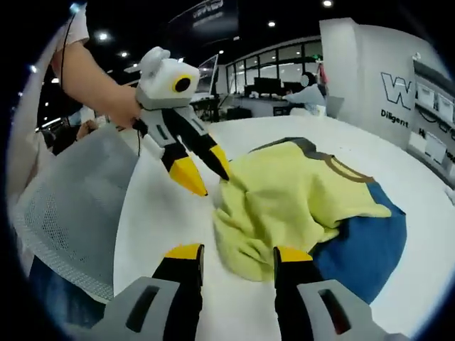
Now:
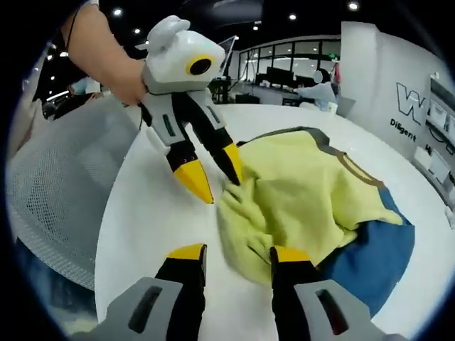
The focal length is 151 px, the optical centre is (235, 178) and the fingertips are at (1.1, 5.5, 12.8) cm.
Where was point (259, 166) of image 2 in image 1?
[247, 179]
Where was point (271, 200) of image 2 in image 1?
[257, 208]
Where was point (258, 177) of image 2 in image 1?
[247, 190]
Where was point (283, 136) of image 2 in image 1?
[269, 149]
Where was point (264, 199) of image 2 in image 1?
[252, 208]
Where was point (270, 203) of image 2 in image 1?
[257, 211]
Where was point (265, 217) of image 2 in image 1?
[254, 226]
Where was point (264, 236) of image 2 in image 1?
[254, 241]
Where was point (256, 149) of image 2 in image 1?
[244, 164]
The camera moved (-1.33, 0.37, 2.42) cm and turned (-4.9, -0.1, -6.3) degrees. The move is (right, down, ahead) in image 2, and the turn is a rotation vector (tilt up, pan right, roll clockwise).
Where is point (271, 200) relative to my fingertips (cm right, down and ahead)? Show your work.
In image 1: (257, 208)
Lens distortion: small
With the camera's turn undone = (257, 208) rotated by (4.9, 0.1, 6.3) degrees = (254, 197)
Disparity in x = 254 − 271 = -17 px
Pixels from centre = 254 − 235 = 19 px
Depth = (focal length × move right − pixels from centre × move ahead) ÷ disparity = (151 × (-1.33) − 19 × 2.42) ÷ (-17) = (-200.83 − 45.98) ÷ (-17) = -246.81 ÷ (-17) = 14.5 cm
Right of the camera = (x − centre x) × depth ÷ focal length = (271 − 235) × 14.5 ÷ 151 = 3.5 cm
Down from the camera = (y − centre y) × depth ÷ focal length = (200 − 178) × 14.5 ÷ 151 = 2.1 cm
From the fingertips = (right, down, depth) − fingertips = (3.5, 2.1, 14.5) − (1.1, 5.5, 12.8) = (2.4, -3.4, 1.7) cm
Is that point where the fingertips would close? no
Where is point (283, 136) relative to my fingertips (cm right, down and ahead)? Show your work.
In image 1: (269, 149)
Lens distortion: small
With the camera's turn undone = (269, 149) rotated by (4.9, 0.1, 6.3) degrees = (274, 139)
Disparity in x = 274 − 283 = -9 px, too small to triangulate
Depth by eye ≈ 26.0 cm
Right of the camera ≈ 8.7 cm
Down from the camera ≈ -7.7 cm
From the fingertips = (right, down, depth) − fingertips = (8.7, -7.7, 26.0) − (1.1, 5.5, 12.8) = (7.6, -13.2, 13.2) cm
Is that point where the fingertips would close? no
